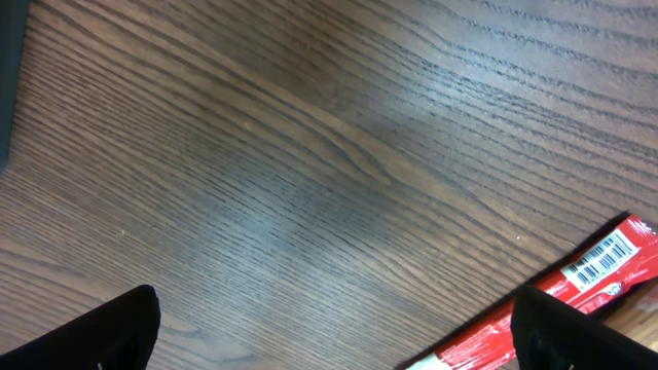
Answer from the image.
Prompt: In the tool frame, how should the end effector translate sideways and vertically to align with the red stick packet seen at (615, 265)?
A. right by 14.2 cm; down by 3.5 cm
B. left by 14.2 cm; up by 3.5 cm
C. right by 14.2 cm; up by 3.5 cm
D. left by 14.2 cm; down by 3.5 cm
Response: A

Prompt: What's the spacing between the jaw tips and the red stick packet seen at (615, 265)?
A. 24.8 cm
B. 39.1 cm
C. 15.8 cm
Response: C

